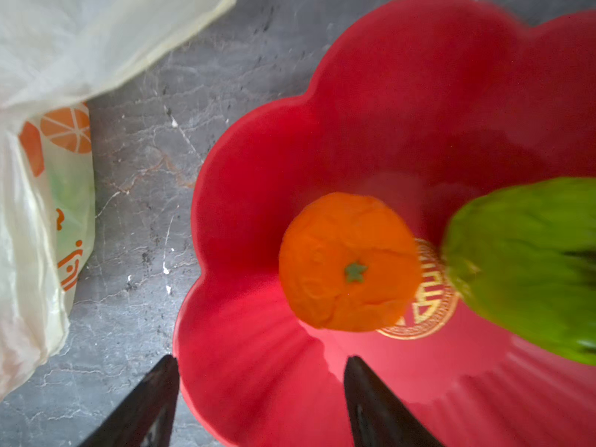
point [128, 365] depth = 0.167 metres
distance from camera to point [508, 193] = 0.123 metres
point [128, 365] distance from point [314, 116] = 0.201 metres
estimated 3D distance, point [62, 175] to point [526, 187] = 0.242 metres
point [385, 369] distance from lens = 0.170 metres
straight-line distance point [385, 369] to point [508, 193] = 0.116 metres
point [62, 175] distance to camera = 0.135 metres
